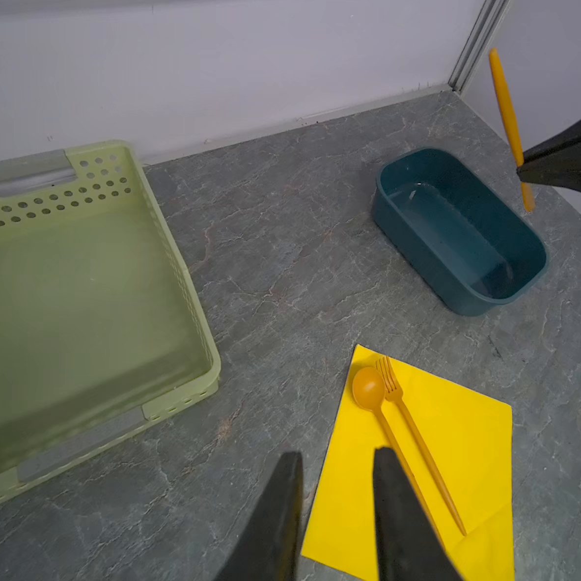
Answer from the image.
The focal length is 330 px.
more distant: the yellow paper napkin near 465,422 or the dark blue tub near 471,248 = dark blue tub
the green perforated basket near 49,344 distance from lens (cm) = 34.0
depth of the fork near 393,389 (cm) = 38.6
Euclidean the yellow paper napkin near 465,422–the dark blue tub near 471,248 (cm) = 25.1
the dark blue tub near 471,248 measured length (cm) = 25.4
